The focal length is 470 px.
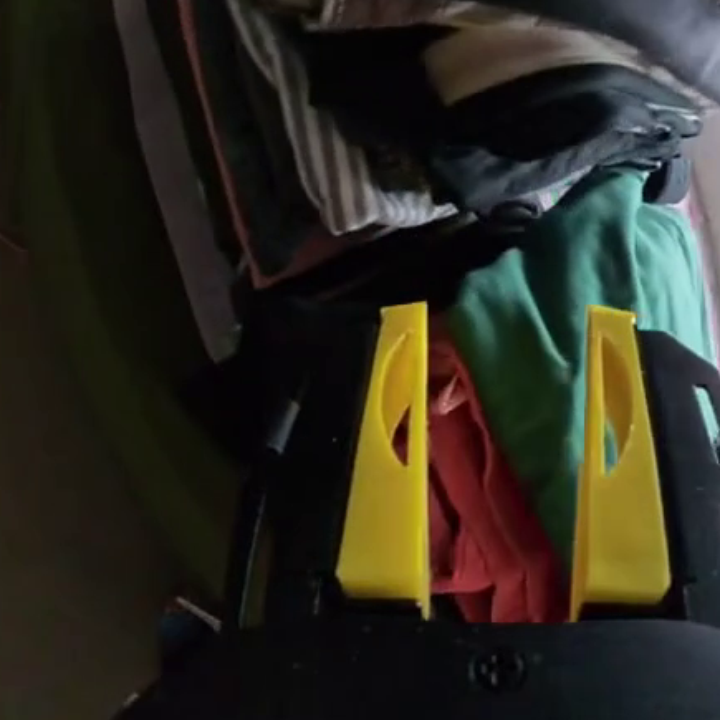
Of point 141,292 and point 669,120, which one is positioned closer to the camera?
point 669,120

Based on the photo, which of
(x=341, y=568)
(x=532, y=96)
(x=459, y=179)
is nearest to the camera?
(x=341, y=568)

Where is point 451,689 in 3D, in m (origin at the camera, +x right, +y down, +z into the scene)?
(0.008, 0.039, 0.047)

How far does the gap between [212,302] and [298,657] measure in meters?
0.408

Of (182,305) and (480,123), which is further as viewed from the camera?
(182,305)

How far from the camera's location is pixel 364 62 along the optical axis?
0.515ft

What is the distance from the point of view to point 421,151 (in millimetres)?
186

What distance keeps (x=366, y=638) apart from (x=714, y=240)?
2392 millimetres

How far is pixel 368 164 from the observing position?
0.671ft

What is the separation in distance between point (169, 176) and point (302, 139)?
26.1 centimetres

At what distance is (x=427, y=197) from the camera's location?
0.232 meters

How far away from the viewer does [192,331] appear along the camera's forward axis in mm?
438

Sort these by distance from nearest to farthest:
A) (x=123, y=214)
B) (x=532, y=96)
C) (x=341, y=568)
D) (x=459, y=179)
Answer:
(x=341, y=568), (x=532, y=96), (x=459, y=179), (x=123, y=214)

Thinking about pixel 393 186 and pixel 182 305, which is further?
pixel 182 305

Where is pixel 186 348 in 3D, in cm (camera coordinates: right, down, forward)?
(-16.7, -0.9, 44.0)

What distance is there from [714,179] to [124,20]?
7.419 ft

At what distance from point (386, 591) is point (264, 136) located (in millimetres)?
243

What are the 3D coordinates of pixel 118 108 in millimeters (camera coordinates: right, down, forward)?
(-244, -225, 384)

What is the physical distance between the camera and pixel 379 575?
68 millimetres

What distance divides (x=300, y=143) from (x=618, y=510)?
0.639 feet

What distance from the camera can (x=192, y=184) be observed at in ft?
1.315

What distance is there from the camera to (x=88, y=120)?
37.5cm

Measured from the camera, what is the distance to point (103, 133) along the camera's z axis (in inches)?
15.08
